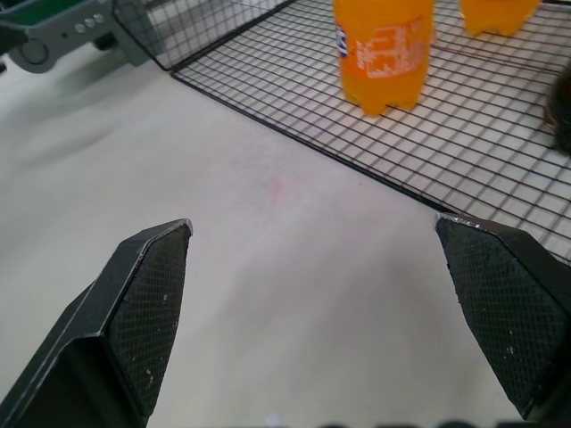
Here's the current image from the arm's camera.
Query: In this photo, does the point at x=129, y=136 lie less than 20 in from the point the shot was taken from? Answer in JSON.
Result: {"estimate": true}
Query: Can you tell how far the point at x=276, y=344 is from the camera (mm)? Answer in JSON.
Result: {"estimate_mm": 156}
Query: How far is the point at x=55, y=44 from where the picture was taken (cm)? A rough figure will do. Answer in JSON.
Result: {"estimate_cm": 33}
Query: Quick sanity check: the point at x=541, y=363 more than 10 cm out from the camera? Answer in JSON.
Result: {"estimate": false}
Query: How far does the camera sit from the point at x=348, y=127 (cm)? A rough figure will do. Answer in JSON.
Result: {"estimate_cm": 25}
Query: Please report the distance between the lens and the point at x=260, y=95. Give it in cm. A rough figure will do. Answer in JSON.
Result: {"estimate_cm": 30}
